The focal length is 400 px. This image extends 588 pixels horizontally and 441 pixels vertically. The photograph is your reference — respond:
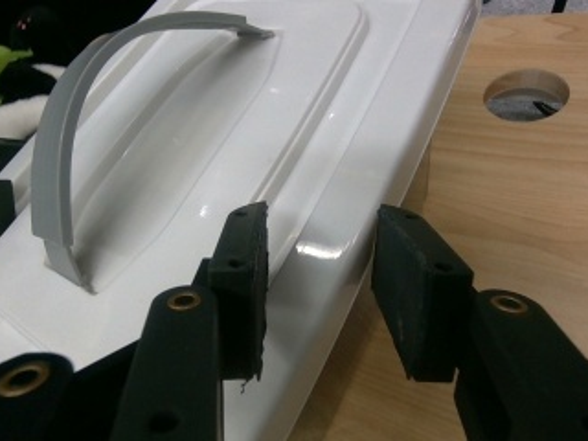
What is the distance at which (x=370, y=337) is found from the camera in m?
0.220

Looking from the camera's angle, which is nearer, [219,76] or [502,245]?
[219,76]

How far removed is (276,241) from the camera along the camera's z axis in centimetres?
12.8

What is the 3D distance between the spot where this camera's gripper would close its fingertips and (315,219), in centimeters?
1.6

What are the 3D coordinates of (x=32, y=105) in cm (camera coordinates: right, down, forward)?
(-19.2, -8.4, 28.4)

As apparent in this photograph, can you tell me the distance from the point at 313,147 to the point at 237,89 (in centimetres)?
5.9

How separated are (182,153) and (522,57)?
0.253 metres

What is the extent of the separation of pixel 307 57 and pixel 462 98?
0.501 feet

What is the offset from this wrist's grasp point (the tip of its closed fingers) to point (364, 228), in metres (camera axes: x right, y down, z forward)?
(0.015, -0.004, 0.004)

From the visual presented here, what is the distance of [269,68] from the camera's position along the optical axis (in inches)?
7.51

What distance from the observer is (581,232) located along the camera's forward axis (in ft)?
0.700

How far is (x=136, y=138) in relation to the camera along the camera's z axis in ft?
0.631

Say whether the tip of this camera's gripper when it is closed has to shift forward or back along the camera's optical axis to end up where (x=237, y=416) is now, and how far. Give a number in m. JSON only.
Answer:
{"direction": "back", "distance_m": 0.021}

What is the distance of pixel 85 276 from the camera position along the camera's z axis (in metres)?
0.163

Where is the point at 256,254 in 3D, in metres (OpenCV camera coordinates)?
(-0.008, 0.007, 0.081)

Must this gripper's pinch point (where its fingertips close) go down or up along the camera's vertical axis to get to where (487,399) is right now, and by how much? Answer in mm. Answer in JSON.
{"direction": "down", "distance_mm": 23}

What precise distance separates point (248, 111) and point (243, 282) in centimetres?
12.4

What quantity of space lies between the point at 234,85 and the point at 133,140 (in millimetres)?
56

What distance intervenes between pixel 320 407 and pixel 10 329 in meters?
0.148

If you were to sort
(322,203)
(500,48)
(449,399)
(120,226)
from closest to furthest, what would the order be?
(322,203) → (120,226) → (449,399) → (500,48)

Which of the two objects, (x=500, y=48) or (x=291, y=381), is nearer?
(x=291, y=381)

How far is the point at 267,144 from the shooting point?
0.550 ft

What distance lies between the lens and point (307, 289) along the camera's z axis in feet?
0.357

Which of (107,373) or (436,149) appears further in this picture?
(436,149)

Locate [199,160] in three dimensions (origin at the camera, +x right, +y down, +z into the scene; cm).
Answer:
(-4.3, -2.7, 17.8)

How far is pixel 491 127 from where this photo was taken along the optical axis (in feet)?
0.870

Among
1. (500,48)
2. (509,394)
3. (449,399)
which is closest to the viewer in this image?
(509,394)
